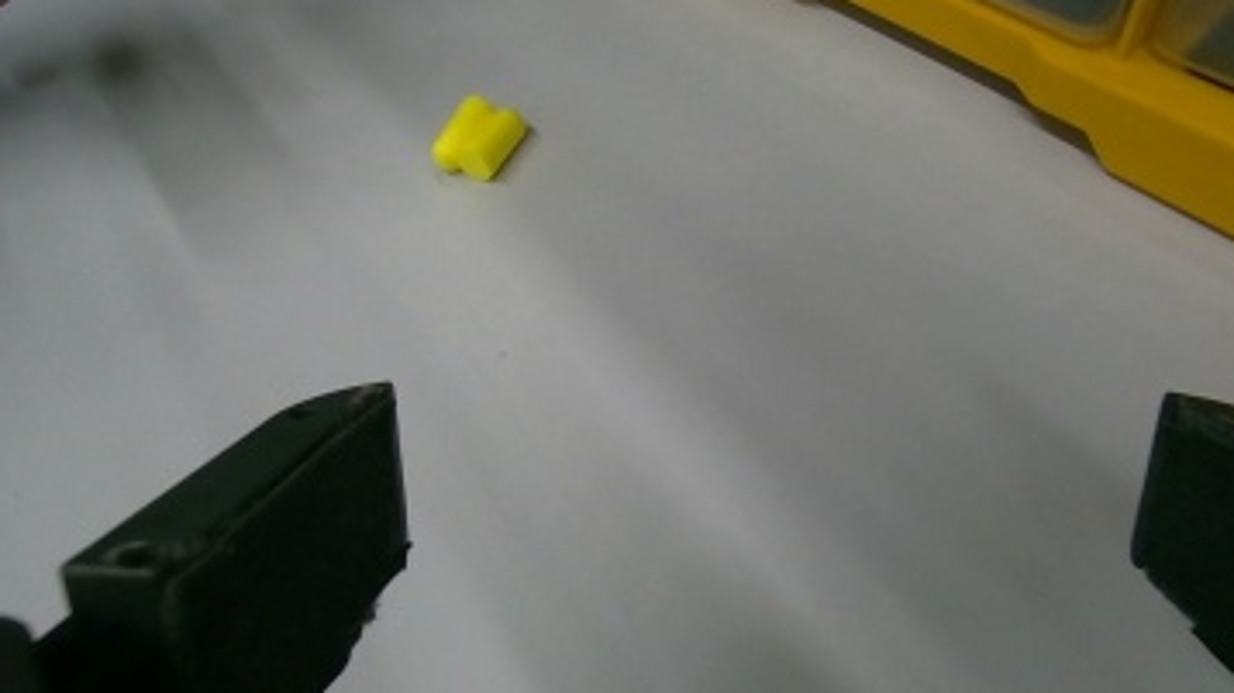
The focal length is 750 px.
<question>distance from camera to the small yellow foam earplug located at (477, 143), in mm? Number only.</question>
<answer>226</answer>
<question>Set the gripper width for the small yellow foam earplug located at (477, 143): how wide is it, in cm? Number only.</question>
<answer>2</answer>
